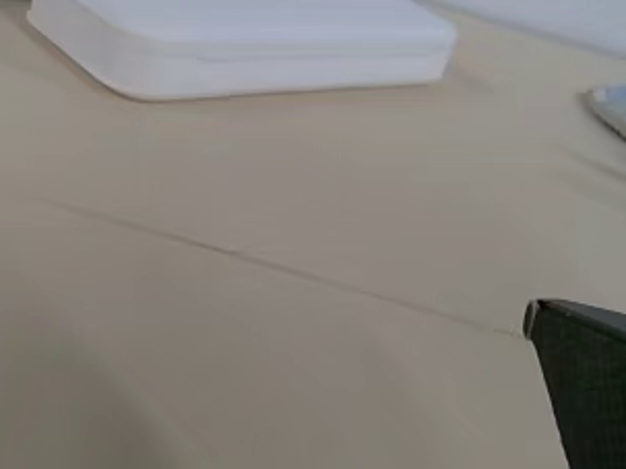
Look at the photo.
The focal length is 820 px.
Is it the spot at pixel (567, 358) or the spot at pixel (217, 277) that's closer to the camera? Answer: the spot at pixel (567, 358)
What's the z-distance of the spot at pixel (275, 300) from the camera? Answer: 21.9cm
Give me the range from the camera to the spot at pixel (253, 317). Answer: 20.8cm
